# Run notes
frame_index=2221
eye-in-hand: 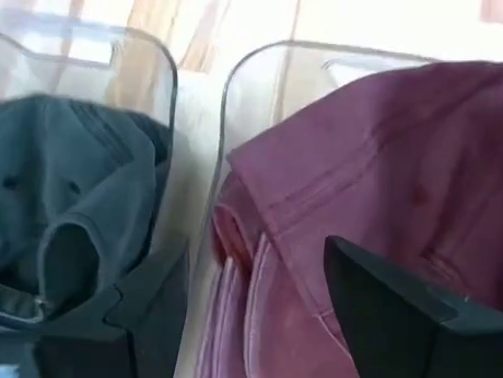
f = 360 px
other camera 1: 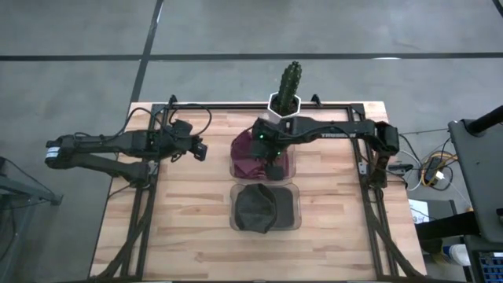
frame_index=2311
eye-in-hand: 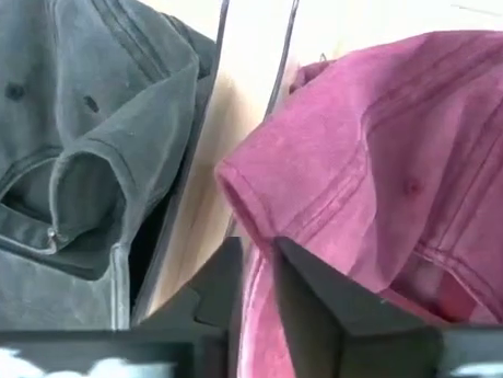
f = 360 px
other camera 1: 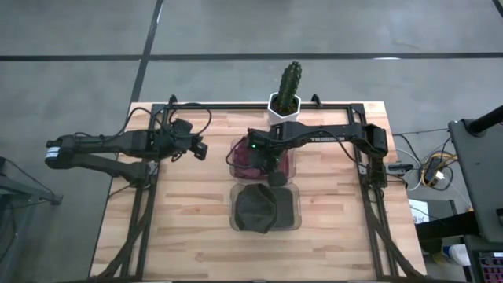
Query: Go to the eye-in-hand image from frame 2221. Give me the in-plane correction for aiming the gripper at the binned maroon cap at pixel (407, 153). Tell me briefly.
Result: Move the gripper 0.067m right and 0.018m up.
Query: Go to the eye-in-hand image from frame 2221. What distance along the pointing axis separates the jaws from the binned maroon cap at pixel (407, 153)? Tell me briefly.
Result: 0.057m or so.
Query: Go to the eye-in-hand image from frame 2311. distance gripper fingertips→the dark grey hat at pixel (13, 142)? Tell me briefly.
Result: 0.157m away.
